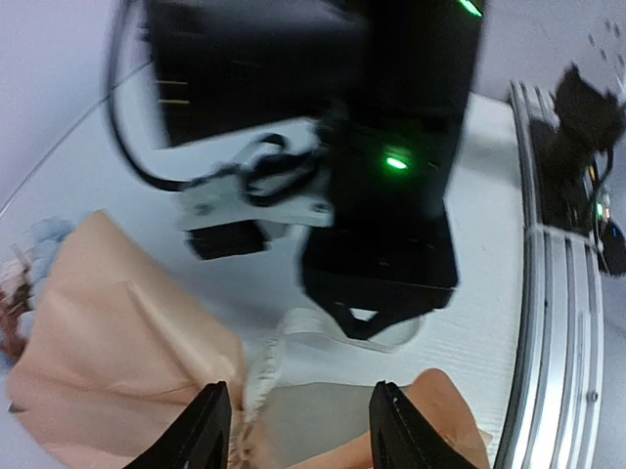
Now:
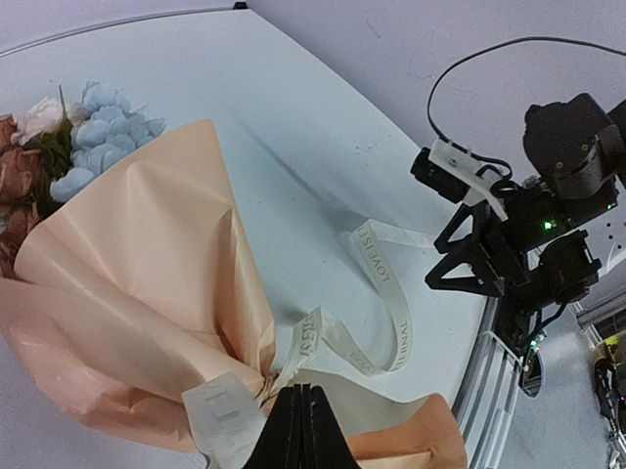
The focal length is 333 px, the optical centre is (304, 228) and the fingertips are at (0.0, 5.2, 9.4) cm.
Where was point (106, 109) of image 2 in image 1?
[43, 244]
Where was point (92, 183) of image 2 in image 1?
[34, 319]
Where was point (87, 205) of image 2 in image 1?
[38, 337]
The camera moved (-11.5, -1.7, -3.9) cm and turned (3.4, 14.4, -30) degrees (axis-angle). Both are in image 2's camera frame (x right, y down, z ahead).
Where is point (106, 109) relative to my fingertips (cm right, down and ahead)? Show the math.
Match in image 1: (43, 244)
Lens distortion: too large to triangulate
Estimated depth ~ 21.2 cm
Right of the camera ~ -15.1 cm
Down from the camera ~ -9.0 cm
From the fingertips = (right, down, depth) - fingertips = (-15.1, -9.0, 21.2) - (0.0, 5.2, 9.4) = (-15.1, -14.2, 11.8) cm
Would the fingertips close on that exact spot? no
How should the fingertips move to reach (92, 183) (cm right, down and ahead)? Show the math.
Match in image 1: (34, 319)
Lens distortion: too large to triangulate
Estimated depth ~ 15.6 cm
Right of the camera ~ -11.6 cm
Down from the camera ~ -2.5 cm
From the fingertips = (right, down, depth) - fingertips = (-11.6, -2.5, 15.6) - (0.0, 5.2, 9.4) = (-11.6, -7.7, 6.2) cm
Would the fingertips close on that exact spot? no
